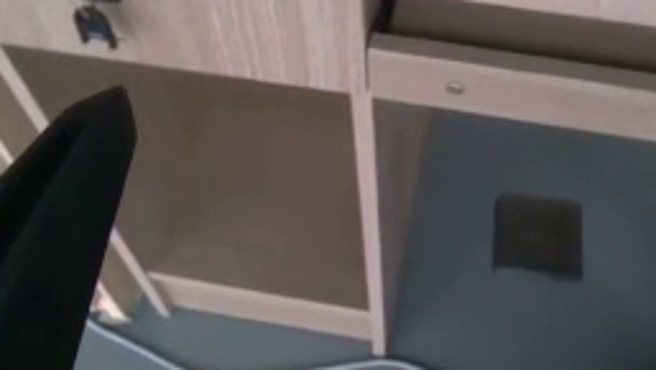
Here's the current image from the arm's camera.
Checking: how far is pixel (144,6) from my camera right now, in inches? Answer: 19.3
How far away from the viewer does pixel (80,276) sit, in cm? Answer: 11.3
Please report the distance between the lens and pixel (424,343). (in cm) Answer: 101.0
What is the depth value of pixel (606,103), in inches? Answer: 18.9
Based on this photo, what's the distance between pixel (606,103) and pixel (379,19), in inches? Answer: 5.5
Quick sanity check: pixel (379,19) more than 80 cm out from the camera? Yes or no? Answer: No.
